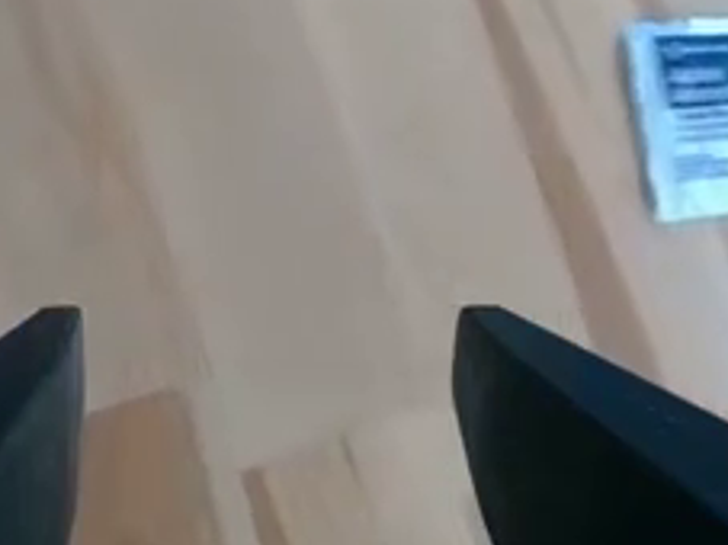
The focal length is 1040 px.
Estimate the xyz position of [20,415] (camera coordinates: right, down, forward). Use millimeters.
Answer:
(-26, 11, 78)

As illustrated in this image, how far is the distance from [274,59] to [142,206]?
0.150 ft

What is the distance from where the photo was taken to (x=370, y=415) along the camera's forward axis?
0.764ft

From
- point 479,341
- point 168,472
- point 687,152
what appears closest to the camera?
point 479,341

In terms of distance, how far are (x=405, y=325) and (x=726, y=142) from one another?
0.10 m

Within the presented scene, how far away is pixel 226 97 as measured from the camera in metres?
0.23

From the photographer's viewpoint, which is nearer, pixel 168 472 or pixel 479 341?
pixel 479 341

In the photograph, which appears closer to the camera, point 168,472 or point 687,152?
point 168,472

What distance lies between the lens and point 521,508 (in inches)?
3.77

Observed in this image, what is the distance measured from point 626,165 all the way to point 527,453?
0.18 m

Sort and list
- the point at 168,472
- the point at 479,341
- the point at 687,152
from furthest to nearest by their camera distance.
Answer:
the point at 687,152
the point at 168,472
the point at 479,341

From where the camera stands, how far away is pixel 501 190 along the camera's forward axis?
0.25m

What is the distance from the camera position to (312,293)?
0.754 ft

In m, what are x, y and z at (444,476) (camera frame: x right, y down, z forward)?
(0.016, 0.044, 0.238)

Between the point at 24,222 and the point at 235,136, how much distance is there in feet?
0.16

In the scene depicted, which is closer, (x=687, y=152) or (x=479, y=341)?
(x=479, y=341)

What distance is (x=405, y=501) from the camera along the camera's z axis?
0.769 ft

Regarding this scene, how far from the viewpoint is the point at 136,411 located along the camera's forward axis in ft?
0.70

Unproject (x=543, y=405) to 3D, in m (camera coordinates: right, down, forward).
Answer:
(0.014, 0.011, 0.090)

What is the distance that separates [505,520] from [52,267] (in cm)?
13.5

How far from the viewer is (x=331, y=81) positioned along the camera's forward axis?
9.31 inches

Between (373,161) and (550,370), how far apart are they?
0.495 ft

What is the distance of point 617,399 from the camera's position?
8.7 cm
